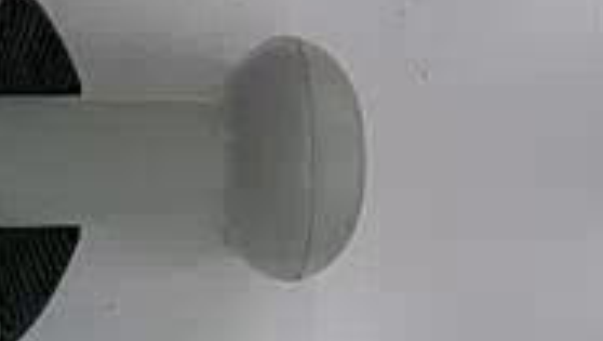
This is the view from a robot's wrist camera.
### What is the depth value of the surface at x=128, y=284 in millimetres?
About 210 mm.

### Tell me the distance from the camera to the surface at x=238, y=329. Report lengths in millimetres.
About 230 mm.

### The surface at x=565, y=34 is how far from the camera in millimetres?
About 376 mm.

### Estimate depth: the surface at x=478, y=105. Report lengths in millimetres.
About 323 mm.

